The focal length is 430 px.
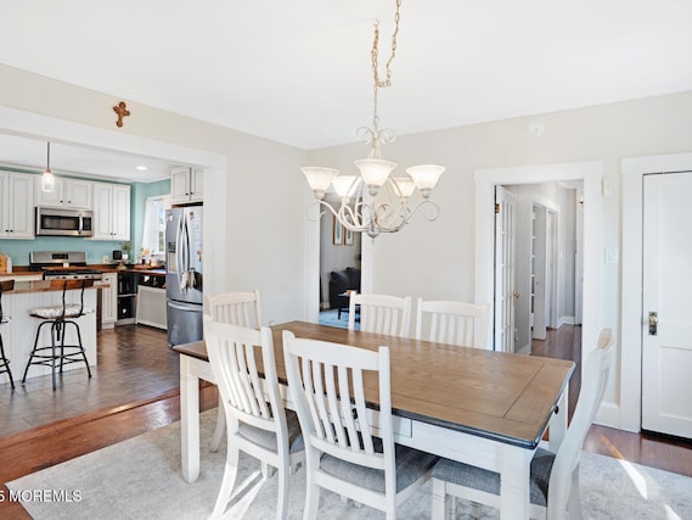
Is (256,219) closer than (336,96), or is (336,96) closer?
(336,96)

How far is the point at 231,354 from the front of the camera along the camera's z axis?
6.13 ft

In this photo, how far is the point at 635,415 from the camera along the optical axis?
10.1 ft

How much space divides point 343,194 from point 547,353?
415 centimetres

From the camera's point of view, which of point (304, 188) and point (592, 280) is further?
point (304, 188)

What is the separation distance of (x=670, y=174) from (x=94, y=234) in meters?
7.38

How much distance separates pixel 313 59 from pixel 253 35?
0.41 metres

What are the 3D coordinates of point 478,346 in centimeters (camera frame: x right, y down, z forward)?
(78, 51, 250)

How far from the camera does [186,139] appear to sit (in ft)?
11.8

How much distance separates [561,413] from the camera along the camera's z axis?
6.81 ft

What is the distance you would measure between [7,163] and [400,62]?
592 cm

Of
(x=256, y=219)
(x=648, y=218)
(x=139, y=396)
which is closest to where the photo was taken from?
(x=648, y=218)

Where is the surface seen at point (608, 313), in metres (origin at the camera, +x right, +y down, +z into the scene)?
(1.95, 0.40, 3.16)

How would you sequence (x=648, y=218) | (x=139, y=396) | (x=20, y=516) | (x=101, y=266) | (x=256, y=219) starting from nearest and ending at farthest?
(x=20, y=516) < (x=648, y=218) < (x=139, y=396) < (x=256, y=219) < (x=101, y=266)

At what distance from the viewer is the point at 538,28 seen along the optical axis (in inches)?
86.5

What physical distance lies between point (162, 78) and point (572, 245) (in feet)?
24.0

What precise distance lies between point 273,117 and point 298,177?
0.95m

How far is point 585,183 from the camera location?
3213mm

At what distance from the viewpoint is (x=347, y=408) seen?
152cm

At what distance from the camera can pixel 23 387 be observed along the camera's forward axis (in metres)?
3.74

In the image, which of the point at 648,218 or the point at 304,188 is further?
the point at 304,188

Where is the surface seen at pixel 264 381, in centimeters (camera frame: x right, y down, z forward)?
(-36, 54, 189)

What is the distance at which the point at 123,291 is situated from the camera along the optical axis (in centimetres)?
647
